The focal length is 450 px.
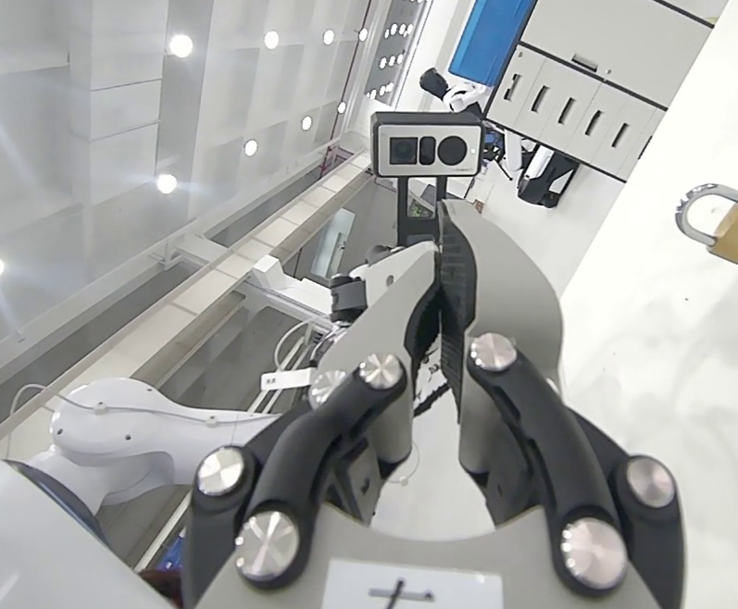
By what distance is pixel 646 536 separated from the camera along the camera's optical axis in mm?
63

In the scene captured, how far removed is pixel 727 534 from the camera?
0.702ft

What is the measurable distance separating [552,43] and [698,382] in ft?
6.232

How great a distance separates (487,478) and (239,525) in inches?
1.94

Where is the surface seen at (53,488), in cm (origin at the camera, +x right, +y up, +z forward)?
(-32.3, -18.8, 48.8)

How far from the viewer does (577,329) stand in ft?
1.694

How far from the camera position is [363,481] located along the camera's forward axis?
0.088m

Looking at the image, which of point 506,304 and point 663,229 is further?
point 663,229

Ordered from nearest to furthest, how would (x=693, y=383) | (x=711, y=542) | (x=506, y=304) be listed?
(x=506, y=304), (x=711, y=542), (x=693, y=383)

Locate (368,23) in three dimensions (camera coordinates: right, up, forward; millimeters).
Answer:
(-23, 3741, 5513)

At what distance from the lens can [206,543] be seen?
0.230ft

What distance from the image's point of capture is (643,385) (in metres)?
0.339

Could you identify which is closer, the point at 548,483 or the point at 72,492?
the point at 548,483

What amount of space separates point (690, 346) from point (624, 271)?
0.163 metres

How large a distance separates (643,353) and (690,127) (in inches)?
9.19

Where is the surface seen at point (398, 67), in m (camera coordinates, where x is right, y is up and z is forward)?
(0.395, 3.193, 5.631)

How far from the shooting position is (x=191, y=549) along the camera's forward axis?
0.231 feet

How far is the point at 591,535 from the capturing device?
0.059m

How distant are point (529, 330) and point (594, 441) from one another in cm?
2.8

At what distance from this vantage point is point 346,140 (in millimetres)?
6134

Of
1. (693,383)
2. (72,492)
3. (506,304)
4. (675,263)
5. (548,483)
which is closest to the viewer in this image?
(548,483)

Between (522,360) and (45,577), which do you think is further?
(45,577)

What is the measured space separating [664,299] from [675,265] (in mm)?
30
